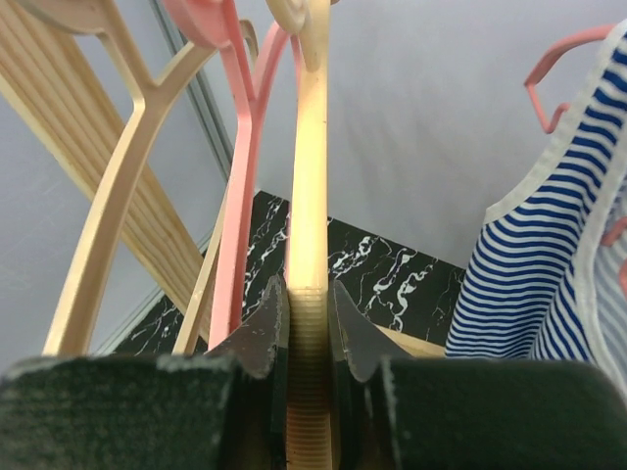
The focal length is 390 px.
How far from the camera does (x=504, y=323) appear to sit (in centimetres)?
31.9

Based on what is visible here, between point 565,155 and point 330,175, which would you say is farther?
point 330,175

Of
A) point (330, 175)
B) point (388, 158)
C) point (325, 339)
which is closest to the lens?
point (325, 339)

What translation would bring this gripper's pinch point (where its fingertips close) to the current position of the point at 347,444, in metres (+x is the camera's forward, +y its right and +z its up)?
(-0.085, 0.007, -0.015)

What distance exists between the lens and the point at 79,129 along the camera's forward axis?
0.749ft

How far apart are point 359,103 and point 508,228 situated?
0.316 m

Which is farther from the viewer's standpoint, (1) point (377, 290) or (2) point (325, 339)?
(1) point (377, 290)

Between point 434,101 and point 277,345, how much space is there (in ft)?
1.448

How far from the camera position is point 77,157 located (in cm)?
23.5

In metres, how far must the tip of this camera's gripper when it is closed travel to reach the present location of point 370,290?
0.515

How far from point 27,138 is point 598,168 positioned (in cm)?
59.2

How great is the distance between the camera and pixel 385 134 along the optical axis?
535 mm

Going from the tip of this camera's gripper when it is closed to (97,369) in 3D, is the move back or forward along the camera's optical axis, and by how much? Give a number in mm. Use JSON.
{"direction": "back", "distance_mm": 115}

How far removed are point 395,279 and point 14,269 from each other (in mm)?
568

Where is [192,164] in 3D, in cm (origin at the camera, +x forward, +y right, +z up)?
(71.9, -23.4, 14.1)

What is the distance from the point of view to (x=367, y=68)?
0.471 metres

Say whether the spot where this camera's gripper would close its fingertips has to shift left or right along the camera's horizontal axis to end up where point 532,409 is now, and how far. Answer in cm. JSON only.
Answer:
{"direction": "right", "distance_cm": 1.9}

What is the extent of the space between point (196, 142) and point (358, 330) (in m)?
0.688

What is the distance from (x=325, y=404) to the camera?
0.111m

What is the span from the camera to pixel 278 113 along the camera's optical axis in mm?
621

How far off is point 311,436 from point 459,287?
0.577 m

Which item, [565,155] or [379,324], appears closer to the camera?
[565,155]

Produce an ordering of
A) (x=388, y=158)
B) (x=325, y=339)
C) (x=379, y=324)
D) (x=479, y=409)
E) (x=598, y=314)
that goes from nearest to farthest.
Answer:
(x=479, y=409) < (x=325, y=339) < (x=598, y=314) < (x=388, y=158) < (x=379, y=324)

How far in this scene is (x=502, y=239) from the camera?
27.8 cm

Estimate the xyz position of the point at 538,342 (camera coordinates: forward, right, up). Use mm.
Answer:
(278, 162, -75)

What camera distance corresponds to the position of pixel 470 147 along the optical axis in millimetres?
475

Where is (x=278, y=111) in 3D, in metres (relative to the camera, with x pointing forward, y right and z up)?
(0.616, -0.062, 0.206)
